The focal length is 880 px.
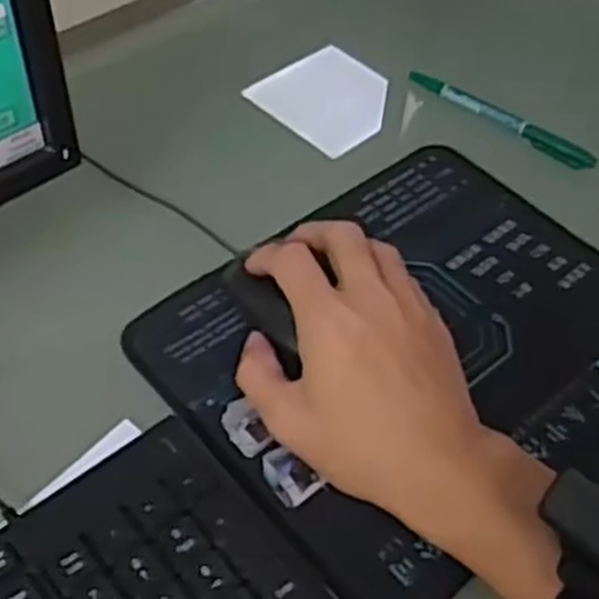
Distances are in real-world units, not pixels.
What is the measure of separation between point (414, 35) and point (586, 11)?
16.9cm

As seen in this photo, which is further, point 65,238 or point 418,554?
point 65,238

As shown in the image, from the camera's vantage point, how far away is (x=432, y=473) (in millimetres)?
372

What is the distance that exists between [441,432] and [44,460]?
192 mm

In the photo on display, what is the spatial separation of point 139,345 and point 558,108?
1.678ft

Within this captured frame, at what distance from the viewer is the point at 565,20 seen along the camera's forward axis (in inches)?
30.35

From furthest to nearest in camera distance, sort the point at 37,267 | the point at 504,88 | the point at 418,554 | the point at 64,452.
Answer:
the point at 504,88 → the point at 37,267 → the point at 64,452 → the point at 418,554

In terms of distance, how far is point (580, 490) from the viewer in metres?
0.317

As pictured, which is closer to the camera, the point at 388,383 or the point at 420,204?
the point at 388,383

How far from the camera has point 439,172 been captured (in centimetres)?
54.5

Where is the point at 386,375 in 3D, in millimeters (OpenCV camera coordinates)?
(38, 33, 378)

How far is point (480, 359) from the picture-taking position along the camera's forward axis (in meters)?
0.460

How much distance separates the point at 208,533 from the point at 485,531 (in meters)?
0.113

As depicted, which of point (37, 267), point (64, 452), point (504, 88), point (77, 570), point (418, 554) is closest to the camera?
point (77, 570)

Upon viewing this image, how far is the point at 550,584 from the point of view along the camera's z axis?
0.344 metres

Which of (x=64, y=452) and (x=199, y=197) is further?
(x=199, y=197)

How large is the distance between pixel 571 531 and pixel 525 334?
164 mm

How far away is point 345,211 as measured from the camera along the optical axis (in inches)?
20.58

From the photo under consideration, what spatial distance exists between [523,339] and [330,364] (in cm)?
13.4

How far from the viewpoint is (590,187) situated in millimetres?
781

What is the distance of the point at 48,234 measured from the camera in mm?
545

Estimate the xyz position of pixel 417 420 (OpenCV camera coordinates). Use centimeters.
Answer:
(5.0, 5.1, 37.6)

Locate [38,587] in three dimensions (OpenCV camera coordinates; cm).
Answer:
(-10.0, 11.1, 34.8)
